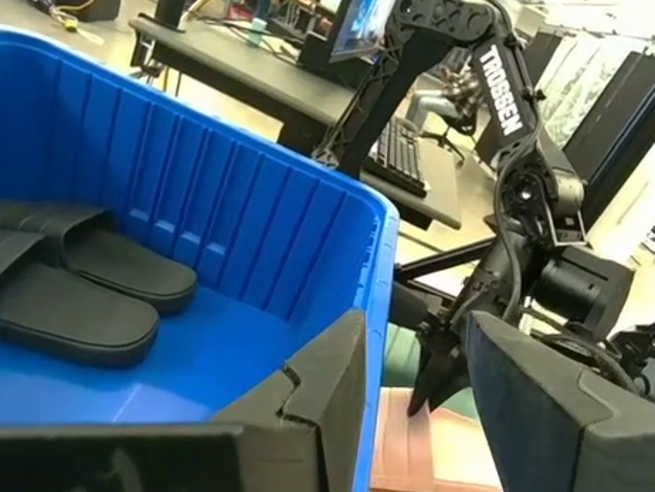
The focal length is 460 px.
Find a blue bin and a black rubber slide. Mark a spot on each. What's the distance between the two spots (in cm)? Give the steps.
Blue bin: at (43, 129), depth ≈ 48.8 cm
Black rubber slide: at (104, 257), depth ≈ 47.7 cm
Gap in the image plane ≈ 15.5 cm
Depth gap = 48.8 - 47.7 = 1.1 cm
Distance = √(gap in the image plane² + depth gap²) = √(15.5² + 1.1²) = 15.5 cm
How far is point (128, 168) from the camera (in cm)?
50.3
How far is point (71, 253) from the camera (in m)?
0.458
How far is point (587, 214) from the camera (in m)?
0.616
